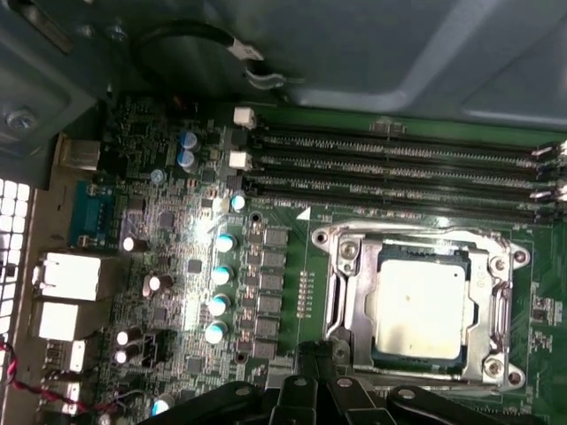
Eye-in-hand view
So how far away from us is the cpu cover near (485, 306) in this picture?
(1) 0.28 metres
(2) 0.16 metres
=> (2)
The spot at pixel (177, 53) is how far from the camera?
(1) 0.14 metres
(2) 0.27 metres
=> (1)
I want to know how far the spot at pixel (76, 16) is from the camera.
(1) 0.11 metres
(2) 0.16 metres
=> (1)
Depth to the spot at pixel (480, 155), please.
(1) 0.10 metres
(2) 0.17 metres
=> (2)
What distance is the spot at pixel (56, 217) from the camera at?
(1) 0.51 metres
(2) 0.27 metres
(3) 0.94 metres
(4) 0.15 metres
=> (4)
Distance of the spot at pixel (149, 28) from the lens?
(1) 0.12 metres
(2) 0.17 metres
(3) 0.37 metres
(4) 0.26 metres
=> (1)
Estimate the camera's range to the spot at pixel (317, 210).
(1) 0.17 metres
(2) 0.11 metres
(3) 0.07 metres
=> (1)
